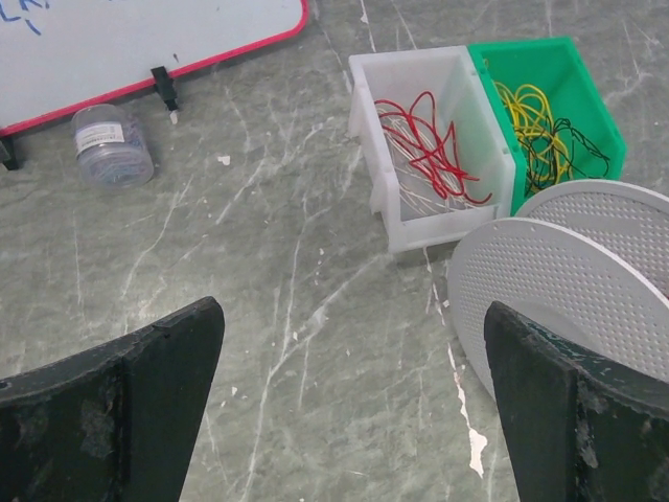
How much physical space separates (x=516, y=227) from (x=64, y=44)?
40.9 centimetres

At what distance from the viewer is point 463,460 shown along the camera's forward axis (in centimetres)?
37.4

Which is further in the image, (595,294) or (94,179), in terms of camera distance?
(94,179)

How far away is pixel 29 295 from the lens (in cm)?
40.1

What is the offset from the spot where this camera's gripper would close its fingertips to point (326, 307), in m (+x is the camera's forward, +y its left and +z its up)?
(0.264, 0.012, -0.033)

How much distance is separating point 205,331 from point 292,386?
26.8 cm

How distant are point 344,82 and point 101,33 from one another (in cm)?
23.6

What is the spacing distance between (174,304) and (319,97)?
0.26 m

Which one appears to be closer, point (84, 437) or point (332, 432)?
point (84, 437)

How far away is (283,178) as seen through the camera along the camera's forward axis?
45.8cm

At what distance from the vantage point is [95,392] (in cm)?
8.4

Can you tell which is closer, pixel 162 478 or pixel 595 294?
pixel 162 478

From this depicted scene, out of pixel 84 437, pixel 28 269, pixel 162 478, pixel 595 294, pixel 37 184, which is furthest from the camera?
pixel 37 184

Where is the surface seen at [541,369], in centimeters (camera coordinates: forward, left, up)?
(9.4, -4.5, -2.6)

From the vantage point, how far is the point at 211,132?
0.47m

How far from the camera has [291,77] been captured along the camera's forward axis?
503mm

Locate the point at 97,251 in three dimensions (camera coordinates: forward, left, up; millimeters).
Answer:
(419, 210, -1)

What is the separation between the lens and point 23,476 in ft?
0.22

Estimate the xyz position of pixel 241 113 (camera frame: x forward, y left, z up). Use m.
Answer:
(0.482, 0.096, 0.144)

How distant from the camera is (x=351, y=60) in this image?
0.42 m

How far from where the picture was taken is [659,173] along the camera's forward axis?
49.7 centimetres

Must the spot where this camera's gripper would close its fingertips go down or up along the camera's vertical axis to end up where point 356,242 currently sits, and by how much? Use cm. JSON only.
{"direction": "up", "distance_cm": 2.7}

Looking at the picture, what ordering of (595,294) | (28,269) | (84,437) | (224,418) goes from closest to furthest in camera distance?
(84,437) → (595,294) → (224,418) → (28,269)

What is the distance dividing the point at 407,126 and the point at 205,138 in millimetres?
208

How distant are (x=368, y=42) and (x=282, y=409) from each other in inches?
16.38

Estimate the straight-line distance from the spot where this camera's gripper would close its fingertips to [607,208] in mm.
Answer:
199

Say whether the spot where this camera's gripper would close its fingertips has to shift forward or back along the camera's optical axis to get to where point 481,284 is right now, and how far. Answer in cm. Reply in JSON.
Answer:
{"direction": "forward", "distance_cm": 15.9}
